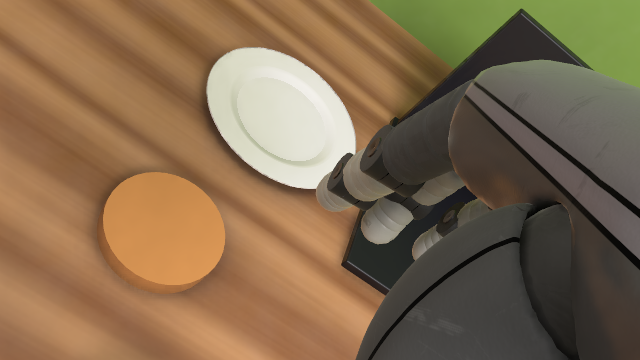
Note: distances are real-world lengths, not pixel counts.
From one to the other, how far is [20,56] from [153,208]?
17.7cm

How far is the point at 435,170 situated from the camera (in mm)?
148

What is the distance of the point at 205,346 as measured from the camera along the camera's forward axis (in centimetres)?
45.0

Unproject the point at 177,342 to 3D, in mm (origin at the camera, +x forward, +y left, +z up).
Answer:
(439, 108, -123)

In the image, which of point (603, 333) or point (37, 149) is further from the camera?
point (37, 149)

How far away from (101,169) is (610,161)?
0.46 m

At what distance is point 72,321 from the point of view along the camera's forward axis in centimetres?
40.6

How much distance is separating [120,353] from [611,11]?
0.85 m

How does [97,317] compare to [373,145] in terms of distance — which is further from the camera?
[97,317]

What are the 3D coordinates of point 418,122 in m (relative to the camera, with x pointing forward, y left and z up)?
(0.144, -0.024, 0.014)

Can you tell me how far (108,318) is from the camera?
1.379ft

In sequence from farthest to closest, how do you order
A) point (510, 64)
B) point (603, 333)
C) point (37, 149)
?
point (37, 149), point (510, 64), point (603, 333)

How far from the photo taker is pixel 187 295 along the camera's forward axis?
46.3 centimetres

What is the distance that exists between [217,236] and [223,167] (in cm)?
8.8

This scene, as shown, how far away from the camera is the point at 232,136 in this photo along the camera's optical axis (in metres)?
0.56

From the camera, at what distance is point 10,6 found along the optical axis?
1.677ft

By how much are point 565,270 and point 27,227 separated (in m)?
0.43

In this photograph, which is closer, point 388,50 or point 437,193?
point 437,193

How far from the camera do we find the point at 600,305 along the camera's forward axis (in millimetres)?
61

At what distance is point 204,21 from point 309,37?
0.15 meters

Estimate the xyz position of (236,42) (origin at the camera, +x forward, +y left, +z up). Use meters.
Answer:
(0.650, 0.093, 0.154)

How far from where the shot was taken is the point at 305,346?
498 mm

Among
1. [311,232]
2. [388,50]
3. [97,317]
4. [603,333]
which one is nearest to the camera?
[603,333]
